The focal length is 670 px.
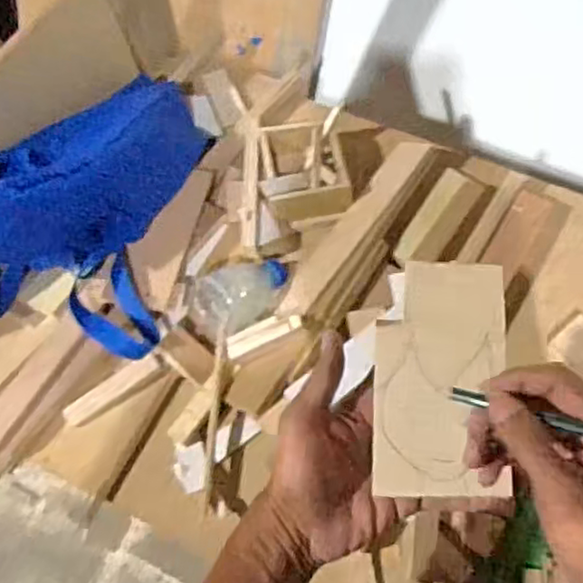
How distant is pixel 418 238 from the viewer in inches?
28.77

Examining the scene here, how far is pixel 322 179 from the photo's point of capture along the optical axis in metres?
0.78

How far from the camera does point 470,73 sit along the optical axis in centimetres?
116.7

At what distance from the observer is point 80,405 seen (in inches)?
27.90

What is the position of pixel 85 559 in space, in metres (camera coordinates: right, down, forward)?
(-0.417, 0.542, 1.443)

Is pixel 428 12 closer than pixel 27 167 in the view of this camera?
No

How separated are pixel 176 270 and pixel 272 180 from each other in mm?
150

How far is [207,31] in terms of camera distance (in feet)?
4.20

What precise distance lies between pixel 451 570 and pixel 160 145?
1.742ft

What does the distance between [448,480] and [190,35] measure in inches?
43.48

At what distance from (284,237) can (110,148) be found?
0.21 meters

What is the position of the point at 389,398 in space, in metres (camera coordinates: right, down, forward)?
(0.067, 0.072, 0.458)

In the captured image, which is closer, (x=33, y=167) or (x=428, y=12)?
(x=33, y=167)

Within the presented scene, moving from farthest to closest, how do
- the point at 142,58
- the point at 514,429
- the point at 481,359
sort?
1. the point at 142,58
2. the point at 481,359
3. the point at 514,429

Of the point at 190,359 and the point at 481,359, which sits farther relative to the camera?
the point at 190,359

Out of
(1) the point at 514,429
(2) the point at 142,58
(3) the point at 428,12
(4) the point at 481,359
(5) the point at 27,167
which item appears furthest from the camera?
(3) the point at 428,12

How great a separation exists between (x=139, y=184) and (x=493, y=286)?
0.44 m

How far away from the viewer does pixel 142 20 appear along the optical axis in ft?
2.71

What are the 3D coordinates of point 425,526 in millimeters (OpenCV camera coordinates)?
(121, 209, 610)

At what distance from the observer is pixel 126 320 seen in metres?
0.73

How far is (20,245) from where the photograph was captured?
27.57 inches

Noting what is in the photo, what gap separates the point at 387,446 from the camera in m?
0.45

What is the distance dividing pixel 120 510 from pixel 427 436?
1.17 meters
